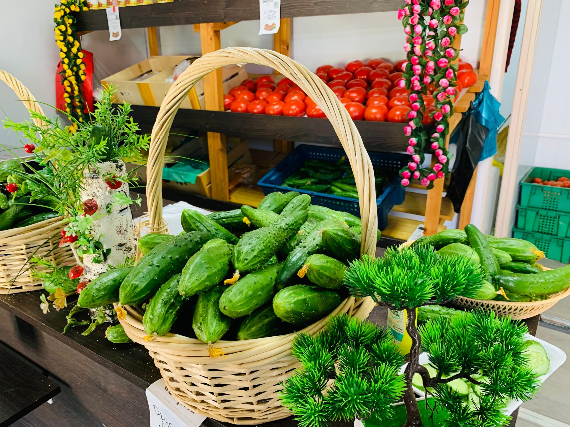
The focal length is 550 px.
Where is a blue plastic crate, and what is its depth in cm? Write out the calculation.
Location: (332, 200)
Endpoints: (267, 172), (403, 188)
Apparent size = sqrt((403 - 267)**2 + (188 - 172)**2) = 137 px
Physical size ~ 42.6 cm
Distance = focal length * physical size / apparent size = 550 * 42.6 / 137 = 171.0 cm
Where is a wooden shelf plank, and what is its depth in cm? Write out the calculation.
Location: (279, 127)
Endpoints: (133, 111), (434, 129)
Apparent size = sqrt((434 - 133)**2 + (129 - 111)**2) = 302 px
Physical size ~ 88.1 cm
Distance = focal length * physical size / apparent size = 550 * 88.1 / 302 = 160.4 cm
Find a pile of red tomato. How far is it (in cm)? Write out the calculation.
Location: (348, 87)
Endpoints: (223, 99), (476, 80)
Apparent size = sqrt((476 - 223)**2 + (99 - 80)**2) = 254 px
Physical size ~ 75.0 cm
Distance = focal length * physical size / apparent size = 550 * 75.0 / 254 = 162.4 cm
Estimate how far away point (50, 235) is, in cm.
97.2
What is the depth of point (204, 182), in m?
1.879
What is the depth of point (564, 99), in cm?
200.3
